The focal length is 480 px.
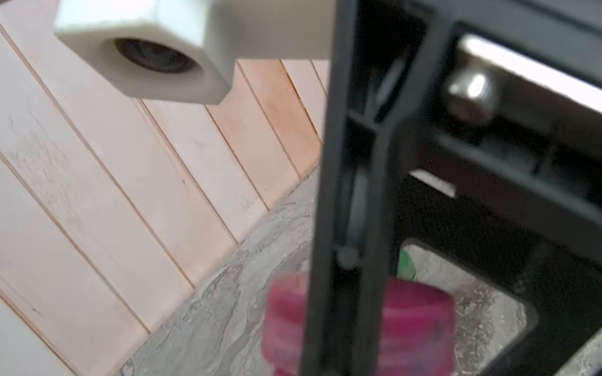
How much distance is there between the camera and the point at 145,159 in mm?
560

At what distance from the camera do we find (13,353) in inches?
19.49

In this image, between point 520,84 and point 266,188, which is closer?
point 520,84

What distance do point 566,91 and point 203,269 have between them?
0.587 meters

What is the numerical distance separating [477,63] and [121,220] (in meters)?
0.539

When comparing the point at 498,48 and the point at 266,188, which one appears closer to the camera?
the point at 498,48

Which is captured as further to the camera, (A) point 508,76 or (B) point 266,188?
(B) point 266,188

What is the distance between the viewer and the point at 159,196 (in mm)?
572

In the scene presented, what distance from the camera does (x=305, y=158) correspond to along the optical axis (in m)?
0.697

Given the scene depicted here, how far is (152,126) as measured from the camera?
0.562 meters

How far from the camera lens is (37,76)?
0.495 metres

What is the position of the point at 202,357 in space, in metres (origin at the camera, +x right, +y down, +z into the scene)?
(-0.091, 0.150, 0.472)

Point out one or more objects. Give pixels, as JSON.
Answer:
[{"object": "lid", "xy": [411, 329]}]

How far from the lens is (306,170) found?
0.696 metres

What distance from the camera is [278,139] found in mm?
667

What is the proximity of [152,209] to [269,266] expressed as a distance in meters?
0.150

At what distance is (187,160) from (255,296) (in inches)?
7.16

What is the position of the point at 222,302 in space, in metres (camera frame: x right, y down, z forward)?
(-0.079, 0.113, 0.520)
